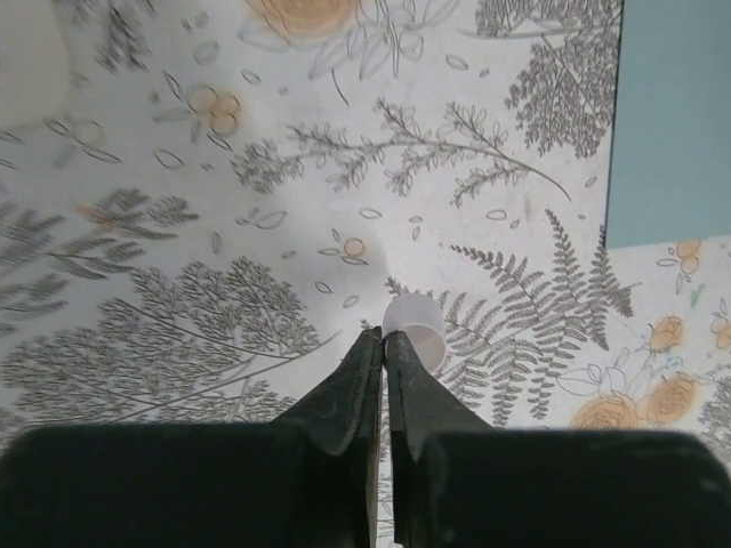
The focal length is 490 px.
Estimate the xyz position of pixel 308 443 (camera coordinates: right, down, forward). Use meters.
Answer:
(-0.004, 0.013, 0.039)

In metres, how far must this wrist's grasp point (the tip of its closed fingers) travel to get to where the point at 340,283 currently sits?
0.047

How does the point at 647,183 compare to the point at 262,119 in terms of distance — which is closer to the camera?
the point at 262,119

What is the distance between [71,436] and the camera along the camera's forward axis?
35mm

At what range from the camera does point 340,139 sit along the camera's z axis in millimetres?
175

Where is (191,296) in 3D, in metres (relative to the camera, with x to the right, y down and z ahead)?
(-0.063, 0.008, 0.180)

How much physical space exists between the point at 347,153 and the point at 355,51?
0.111 feet

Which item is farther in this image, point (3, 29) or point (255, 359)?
point (255, 359)

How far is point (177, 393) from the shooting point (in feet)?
0.622

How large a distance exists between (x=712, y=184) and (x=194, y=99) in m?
0.216

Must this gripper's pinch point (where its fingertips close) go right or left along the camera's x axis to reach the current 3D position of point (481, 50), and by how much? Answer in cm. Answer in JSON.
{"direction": "right", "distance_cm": 3.6}

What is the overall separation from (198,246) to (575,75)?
0.509ft

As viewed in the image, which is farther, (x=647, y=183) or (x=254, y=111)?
(x=647, y=183)

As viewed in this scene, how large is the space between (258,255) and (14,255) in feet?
0.255

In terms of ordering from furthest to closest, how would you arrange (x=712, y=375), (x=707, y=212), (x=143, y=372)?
1. (x=712, y=375)
2. (x=707, y=212)
3. (x=143, y=372)

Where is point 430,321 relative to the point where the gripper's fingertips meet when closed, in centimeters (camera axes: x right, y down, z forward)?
(1.4, -0.5, 0.4)

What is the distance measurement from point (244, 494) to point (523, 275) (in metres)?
0.190

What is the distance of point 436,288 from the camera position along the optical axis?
199mm

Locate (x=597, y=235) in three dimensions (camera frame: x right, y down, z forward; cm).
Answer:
(10.1, -1.7, 20.7)

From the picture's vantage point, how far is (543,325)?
8.42 inches

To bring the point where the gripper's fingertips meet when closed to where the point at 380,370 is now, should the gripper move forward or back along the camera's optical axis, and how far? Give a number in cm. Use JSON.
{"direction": "back", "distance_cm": 3.8}

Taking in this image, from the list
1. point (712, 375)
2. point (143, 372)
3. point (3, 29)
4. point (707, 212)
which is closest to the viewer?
point (3, 29)

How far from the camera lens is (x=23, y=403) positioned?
0.589 ft

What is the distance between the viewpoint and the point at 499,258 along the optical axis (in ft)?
0.658

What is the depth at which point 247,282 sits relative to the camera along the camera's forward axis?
183 millimetres

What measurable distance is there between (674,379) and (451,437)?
259 millimetres

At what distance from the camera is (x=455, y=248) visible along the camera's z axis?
0.640ft
